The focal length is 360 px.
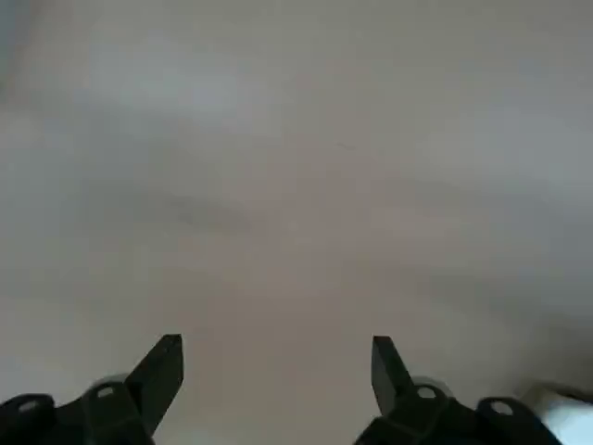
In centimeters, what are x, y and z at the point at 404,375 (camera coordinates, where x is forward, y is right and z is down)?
(11.0, 3.3, 4.5)

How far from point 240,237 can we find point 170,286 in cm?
11.3

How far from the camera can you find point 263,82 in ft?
1.210

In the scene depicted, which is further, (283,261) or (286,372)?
(286,372)

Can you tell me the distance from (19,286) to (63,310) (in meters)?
0.069

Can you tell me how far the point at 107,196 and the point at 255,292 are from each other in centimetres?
21.1

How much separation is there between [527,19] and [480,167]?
13.3 cm

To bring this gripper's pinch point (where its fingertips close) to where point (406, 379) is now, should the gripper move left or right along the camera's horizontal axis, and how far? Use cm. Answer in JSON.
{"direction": "right", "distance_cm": 4.1}

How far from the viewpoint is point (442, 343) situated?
0.394 meters

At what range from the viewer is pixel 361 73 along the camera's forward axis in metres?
0.351

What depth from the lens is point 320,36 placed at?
35.1 centimetres

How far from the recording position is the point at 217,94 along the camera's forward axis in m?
0.379

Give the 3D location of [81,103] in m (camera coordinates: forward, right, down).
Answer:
(0.407, -0.248, -0.142)

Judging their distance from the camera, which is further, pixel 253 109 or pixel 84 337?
pixel 84 337

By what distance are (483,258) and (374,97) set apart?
197 millimetres

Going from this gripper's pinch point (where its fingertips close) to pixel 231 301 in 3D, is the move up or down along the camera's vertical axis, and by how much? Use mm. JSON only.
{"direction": "down", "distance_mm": 37}

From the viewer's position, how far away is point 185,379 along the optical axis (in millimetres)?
461

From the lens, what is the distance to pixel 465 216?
36.3 cm

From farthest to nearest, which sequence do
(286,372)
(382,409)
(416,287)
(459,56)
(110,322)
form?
(110,322)
(286,372)
(416,287)
(459,56)
(382,409)

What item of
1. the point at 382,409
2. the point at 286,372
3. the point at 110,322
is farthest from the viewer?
the point at 110,322

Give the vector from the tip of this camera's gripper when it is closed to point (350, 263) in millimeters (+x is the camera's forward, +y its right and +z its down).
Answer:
(237, 66, -11)

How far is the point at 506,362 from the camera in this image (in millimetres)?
387

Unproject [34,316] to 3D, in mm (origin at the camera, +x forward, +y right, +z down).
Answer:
(482, -357, 120)

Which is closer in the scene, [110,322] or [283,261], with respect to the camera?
[283,261]

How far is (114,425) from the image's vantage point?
0.261 feet

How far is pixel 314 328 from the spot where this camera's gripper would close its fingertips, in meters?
0.270

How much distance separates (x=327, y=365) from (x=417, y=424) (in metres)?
0.360
